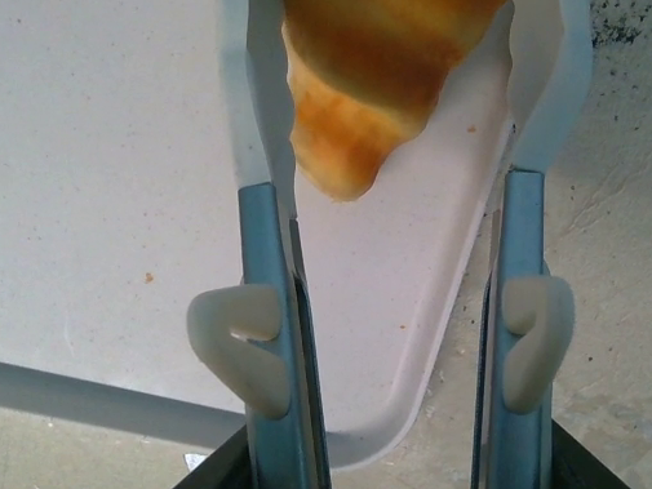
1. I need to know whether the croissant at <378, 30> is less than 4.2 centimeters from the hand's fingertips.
no
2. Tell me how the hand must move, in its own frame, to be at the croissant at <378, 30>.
0.6 centimeters left / 6.7 centimeters up / 6.9 centimeters forward
